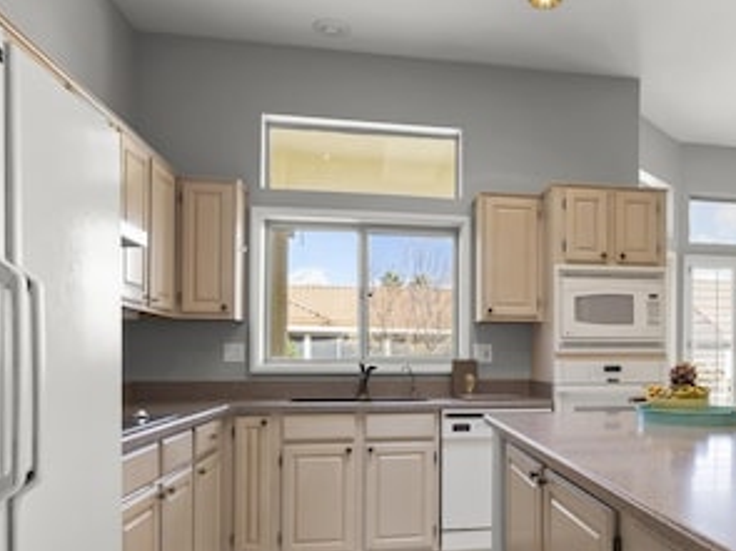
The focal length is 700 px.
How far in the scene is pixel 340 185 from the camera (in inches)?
188

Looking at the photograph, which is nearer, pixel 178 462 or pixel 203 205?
pixel 178 462

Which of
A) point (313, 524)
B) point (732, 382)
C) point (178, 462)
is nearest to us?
point (178, 462)

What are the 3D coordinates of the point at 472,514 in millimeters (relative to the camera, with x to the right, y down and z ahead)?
(595, 1360, 3815)

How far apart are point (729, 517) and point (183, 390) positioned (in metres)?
3.93

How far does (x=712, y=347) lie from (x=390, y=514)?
12.2ft

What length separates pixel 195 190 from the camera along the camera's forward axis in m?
4.33

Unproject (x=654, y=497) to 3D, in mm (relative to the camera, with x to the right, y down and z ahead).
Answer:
(490, 380, 1094)

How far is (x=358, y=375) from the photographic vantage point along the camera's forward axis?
181 inches

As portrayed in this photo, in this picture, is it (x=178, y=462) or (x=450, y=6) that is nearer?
(x=178, y=462)

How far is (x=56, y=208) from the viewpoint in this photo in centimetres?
154

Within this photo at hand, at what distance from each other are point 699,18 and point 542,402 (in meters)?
2.41

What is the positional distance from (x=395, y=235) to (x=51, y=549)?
353 centimetres

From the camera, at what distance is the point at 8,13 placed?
3.23m

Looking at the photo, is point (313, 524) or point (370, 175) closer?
point (313, 524)

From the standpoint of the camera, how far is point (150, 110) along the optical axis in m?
4.76

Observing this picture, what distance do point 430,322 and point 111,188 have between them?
10.0 feet

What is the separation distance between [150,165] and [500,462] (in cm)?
229

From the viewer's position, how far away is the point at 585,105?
15.7ft

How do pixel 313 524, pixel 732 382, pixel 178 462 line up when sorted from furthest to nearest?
pixel 732 382 → pixel 313 524 → pixel 178 462

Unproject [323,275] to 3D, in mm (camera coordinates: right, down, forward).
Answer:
(-246, 20, 4785)

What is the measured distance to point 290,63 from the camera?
480 cm

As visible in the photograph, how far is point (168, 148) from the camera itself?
4.73 m
